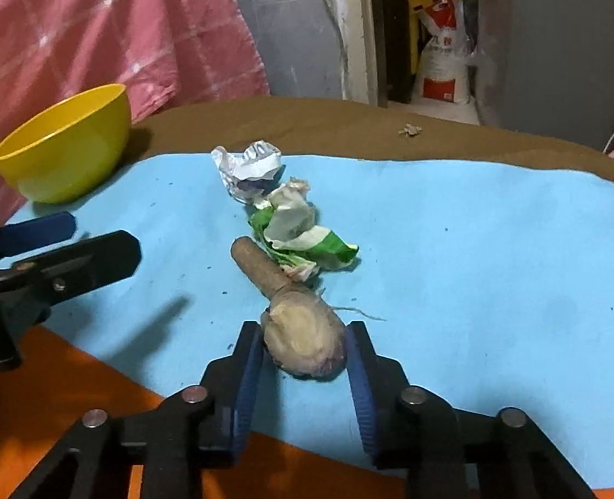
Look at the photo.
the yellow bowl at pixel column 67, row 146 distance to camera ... 188 mm
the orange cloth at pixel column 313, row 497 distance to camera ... 82 mm
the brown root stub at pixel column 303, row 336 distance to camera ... 112 mm
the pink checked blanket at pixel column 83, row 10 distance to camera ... 249 mm
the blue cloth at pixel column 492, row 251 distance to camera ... 127 mm
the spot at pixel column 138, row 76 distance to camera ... 351 mm
